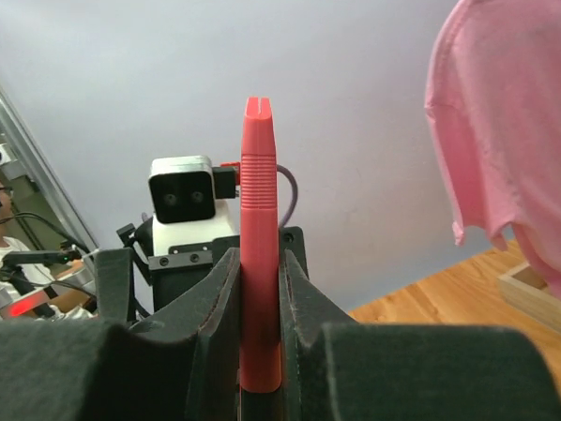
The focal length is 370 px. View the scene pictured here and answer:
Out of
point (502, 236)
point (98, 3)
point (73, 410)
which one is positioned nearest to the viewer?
point (73, 410)

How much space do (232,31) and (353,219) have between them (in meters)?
0.441

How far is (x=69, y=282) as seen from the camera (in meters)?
0.761

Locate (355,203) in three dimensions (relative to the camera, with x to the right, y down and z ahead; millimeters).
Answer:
(157, -14, 768)

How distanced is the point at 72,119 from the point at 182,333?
2.504ft

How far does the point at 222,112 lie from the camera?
70.8 cm

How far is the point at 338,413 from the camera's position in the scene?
29 mm

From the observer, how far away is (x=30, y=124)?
69.4 centimetres

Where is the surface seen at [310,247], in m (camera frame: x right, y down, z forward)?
(0.064, 0.079, 0.786)

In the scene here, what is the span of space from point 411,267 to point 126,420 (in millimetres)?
834

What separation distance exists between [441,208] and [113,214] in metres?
0.687

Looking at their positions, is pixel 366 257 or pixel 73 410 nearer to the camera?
pixel 73 410

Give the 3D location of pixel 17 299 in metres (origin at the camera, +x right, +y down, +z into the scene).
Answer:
(-0.519, 0.176, 0.708)

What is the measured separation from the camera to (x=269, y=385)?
11.8 centimetres

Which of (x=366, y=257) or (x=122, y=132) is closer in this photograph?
(x=122, y=132)

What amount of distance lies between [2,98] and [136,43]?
0.891ft

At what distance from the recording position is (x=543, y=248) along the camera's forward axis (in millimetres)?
480

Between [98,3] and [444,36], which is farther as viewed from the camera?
[98,3]

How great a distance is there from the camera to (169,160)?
0.809 ft

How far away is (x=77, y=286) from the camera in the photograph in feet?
2.496

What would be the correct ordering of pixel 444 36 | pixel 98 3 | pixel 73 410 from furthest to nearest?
pixel 98 3, pixel 444 36, pixel 73 410

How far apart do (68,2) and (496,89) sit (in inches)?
28.07

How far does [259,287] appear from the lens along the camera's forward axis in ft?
0.393
